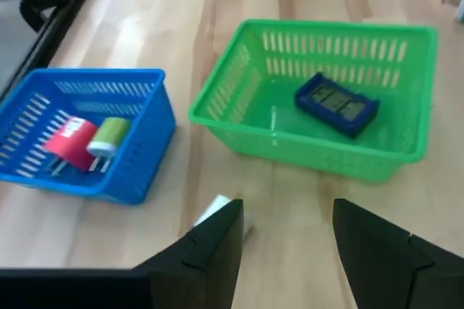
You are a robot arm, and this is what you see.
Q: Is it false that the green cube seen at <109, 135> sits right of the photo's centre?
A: yes
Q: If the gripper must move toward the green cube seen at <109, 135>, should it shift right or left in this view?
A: left
